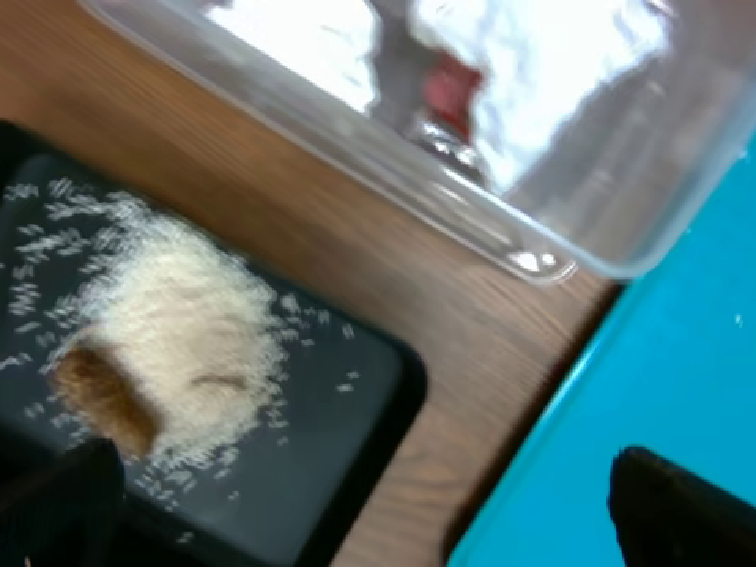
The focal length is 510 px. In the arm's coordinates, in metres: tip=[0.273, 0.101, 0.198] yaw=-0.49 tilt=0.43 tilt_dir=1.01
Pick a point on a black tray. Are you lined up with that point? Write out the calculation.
Black tray: at (263, 511)
Where the gripper would land: (356, 334)
Gap right in the picture ~ -0.054 m
Gap up in the picture ~ -0.106 m
Picture right, in the arm's axes = (cos(yaw), sin(yaw)) = (cos(-0.49), sin(-0.49)) = (0.882, -0.471)
Picture up, in the arm's axes = (-sin(yaw), cos(yaw)) = (0.471, 0.882)
Move = gap right * picture right + gap up * picture up = -0.054 * (0.882, -0.471) + (-0.106) * (0.471, 0.882) = (-0.098, -0.068) m
New position = tip + move = (0.273, 0.101) + (-0.098, -0.068) = (0.175, 0.033) m
Length of the move = sqrt((-0.098)**2 + (-0.068)**2) = 0.119 m
Lined up (within 0.02 m)? 0.119 >= 0.02, so no
